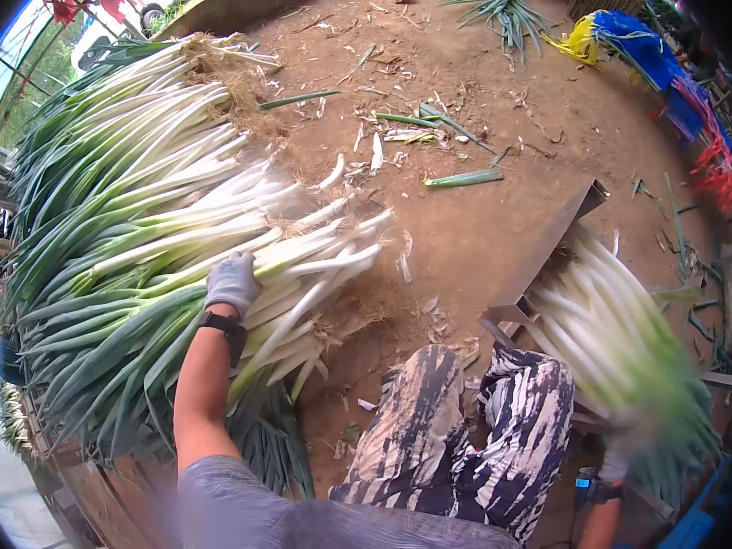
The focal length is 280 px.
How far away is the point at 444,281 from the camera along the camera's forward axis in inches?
28.08

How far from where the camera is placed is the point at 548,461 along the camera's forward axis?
0.253 metres

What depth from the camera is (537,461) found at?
0.838 ft

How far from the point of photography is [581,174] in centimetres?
66.3

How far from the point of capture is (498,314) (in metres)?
0.480

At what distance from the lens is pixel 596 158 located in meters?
0.668

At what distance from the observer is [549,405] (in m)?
0.270

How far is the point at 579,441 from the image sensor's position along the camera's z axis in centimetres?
53.9

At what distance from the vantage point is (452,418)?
1.164 ft
